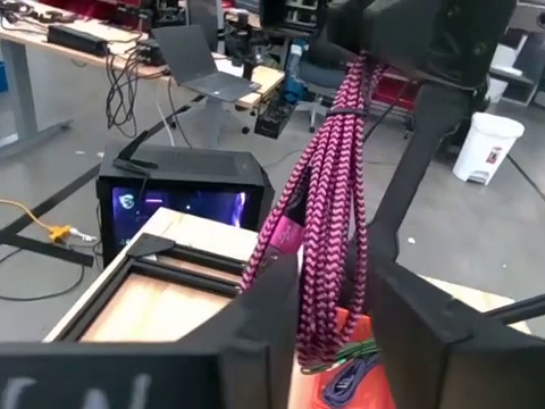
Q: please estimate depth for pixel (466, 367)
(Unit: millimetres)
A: 52 millimetres.
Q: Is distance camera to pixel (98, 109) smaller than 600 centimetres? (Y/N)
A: Y.
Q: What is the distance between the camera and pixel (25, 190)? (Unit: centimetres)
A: 212.4 centimetres.
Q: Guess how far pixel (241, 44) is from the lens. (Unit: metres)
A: 2.209 metres.
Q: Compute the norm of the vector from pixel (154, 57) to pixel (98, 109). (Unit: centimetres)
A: 167.5 centimetres.
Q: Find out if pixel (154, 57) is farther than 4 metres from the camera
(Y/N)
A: N.
